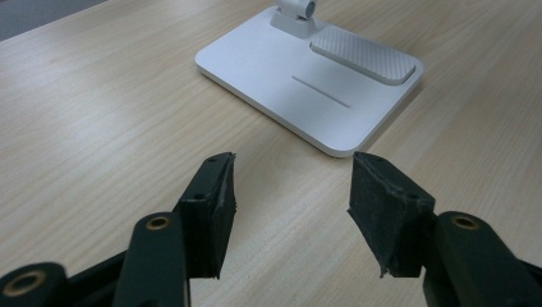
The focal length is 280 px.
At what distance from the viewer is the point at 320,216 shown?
0.551ft

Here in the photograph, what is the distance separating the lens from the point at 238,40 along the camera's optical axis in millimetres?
261

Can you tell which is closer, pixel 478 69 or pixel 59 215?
pixel 59 215

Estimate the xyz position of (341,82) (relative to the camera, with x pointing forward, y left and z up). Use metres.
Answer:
(0.219, -0.056, 0.057)

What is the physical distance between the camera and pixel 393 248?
2.88 inches

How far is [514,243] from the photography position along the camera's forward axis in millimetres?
155

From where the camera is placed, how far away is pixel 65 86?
9.94 inches

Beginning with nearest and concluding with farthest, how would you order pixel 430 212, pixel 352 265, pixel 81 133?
pixel 430 212 < pixel 352 265 < pixel 81 133

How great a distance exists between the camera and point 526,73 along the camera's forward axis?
0.242m

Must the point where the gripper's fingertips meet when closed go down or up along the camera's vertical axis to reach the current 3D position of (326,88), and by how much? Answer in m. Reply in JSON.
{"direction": "up", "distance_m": 0.058}

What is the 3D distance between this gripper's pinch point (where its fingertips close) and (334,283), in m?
0.073

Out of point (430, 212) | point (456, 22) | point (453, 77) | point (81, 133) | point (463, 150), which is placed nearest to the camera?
point (430, 212)

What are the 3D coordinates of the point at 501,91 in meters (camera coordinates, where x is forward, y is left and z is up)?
(0.229, -0.192, 0.052)

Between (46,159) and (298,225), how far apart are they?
0.189 m

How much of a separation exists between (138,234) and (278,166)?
0.133 m

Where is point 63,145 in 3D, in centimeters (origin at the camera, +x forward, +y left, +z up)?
(21.0, 15.8, 0.7)

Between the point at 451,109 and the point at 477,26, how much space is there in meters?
0.144

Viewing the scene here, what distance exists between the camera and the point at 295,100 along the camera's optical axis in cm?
21.1

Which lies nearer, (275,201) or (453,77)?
(275,201)

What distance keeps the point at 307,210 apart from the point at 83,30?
326 mm

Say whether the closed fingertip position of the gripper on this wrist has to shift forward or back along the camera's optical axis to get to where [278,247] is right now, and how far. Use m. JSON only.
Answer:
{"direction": "forward", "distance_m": 0.044}

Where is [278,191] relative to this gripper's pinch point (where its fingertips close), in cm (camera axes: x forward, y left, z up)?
(6.6, 0.5, -1.7)

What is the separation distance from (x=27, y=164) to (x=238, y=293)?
181 mm

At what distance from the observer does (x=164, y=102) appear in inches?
9.20

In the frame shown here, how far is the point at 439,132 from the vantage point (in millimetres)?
205

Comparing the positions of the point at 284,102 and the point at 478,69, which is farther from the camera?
the point at 478,69

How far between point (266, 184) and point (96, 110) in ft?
0.529
